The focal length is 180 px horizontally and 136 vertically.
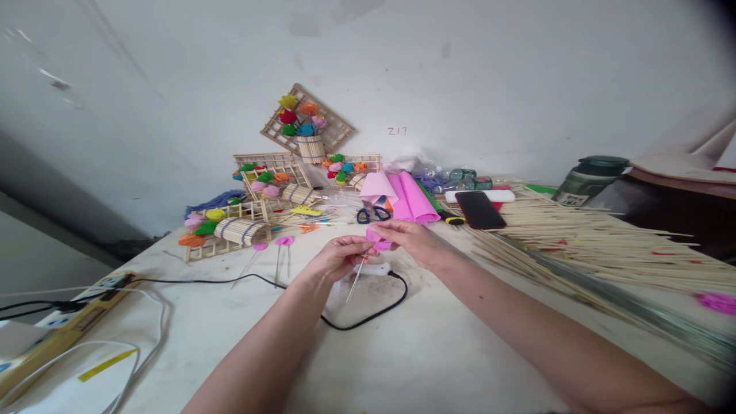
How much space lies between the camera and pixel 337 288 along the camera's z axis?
320mm

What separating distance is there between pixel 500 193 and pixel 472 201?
3.50 inches

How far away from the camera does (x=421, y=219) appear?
0.467 metres

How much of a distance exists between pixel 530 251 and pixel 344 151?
62.7cm

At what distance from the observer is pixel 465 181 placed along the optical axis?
62.4cm

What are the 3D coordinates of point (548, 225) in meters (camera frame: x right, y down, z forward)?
(0.436, 0.062, 0.419)

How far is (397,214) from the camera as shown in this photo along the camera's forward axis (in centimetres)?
48.8

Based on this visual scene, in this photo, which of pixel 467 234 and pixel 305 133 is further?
pixel 305 133

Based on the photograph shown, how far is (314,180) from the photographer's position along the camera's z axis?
741 mm

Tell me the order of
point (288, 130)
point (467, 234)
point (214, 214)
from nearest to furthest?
point (467, 234) → point (214, 214) → point (288, 130)

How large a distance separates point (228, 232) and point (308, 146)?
404 millimetres

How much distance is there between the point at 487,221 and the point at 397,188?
0.878 ft

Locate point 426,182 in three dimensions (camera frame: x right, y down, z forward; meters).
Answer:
(0.224, -0.104, 0.622)

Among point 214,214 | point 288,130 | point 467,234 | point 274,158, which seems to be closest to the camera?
point 467,234

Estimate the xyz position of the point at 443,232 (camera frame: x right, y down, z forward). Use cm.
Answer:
(20.4, 9.2, 44.9)

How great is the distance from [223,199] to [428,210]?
0.740m

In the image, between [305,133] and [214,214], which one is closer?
[214,214]

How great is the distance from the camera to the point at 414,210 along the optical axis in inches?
19.15

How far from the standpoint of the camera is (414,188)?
1.844 feet

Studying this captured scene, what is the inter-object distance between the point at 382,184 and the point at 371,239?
305 mm

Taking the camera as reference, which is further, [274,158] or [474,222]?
[274,158]

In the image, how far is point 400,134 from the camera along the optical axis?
62.3cm

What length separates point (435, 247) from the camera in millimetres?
235
